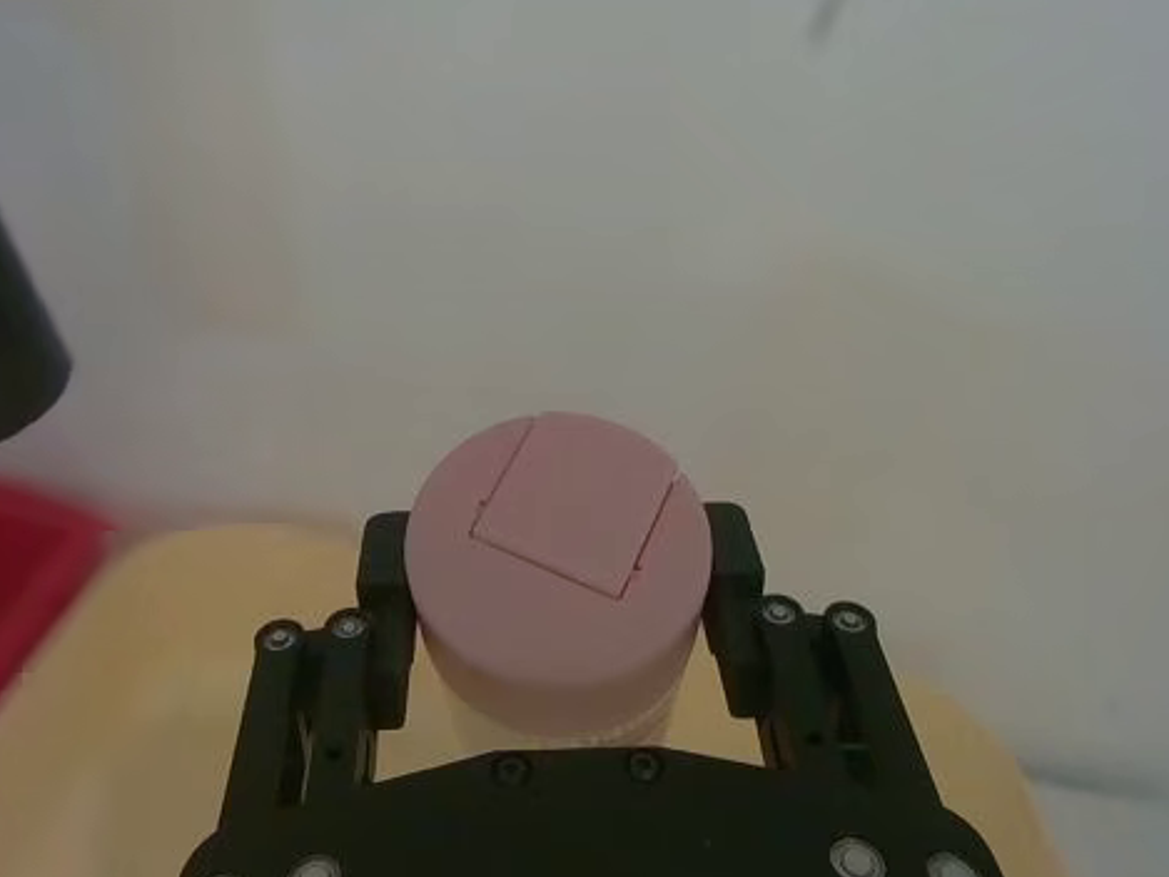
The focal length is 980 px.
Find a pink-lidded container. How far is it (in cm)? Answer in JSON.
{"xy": [557, 531], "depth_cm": 15.2}
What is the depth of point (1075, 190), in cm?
31.1
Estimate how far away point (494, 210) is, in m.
0.337
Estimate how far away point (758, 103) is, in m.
0.309
